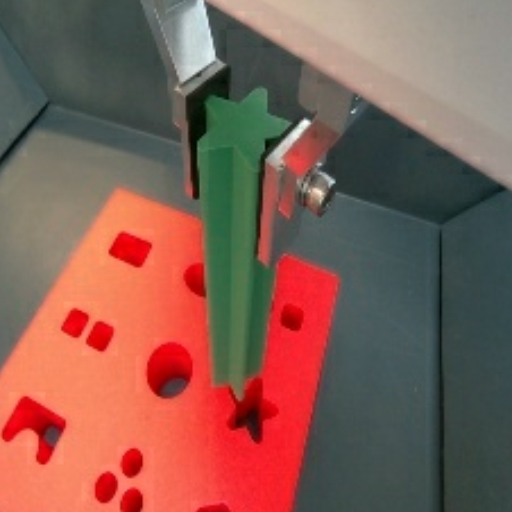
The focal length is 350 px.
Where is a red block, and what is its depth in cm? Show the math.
Location: (105, 438)
Endpoints: (17, 347), (301, 460)
Size in pixels = √((301 − 17)² + (460 − 347)²) = 306 px
Actual size ≈ 22.9 cm
Distance = focal length × actual size / size in pixels = 350 × 22.9 / 306 = 26.2 cm
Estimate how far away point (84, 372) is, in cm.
27.3
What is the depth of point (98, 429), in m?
0.254
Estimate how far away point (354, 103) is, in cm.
9.2
